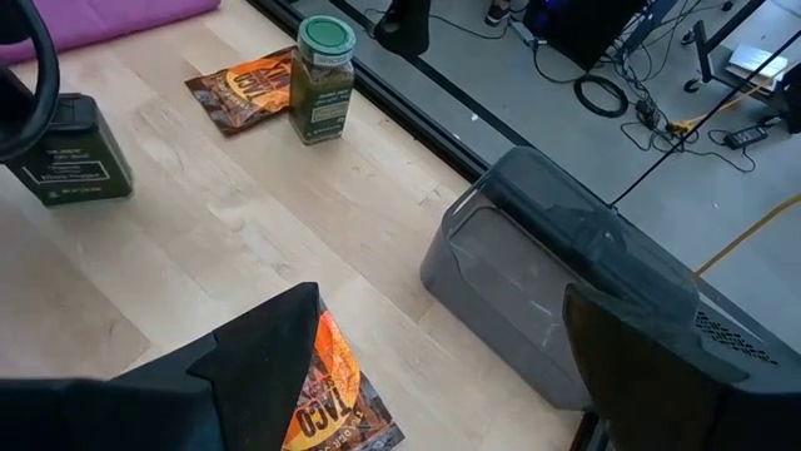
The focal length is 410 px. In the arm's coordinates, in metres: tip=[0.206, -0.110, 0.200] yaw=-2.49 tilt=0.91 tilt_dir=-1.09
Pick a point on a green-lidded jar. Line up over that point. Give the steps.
Green-lidded jar: pixel (321, 88)
Where the gripper would land: (355, 401)
Offset right in the picture ≈ -0.050 m
Offset up in the picture ≈ 0.229 m
Picture right, in the arm's axes = (cos(yaw), sin(yaw)) = (cos(-2.49), sin(-2.49)) = (-0.795, -0.606)
Picture up, in the arm's axes = (-sin(yaw), cos(yaw)) = (0.606, -0.795)
Move = offset right * picture right + offset up * picture up = -0.050 * (-0.795, -0.606) + 0.229 * (0.606, -0.795) = (0.179, -0.152) m
Goal = tip + move = (0.206, -0.110) + (0.179, -0.152) = (0.385, -0.262) m
Length of the move = sqrt(0.179^2 + (-0.152)^2) = 0.235 m
Lined up already (within 0.02 m)? 0.235 >= 0.02, so no
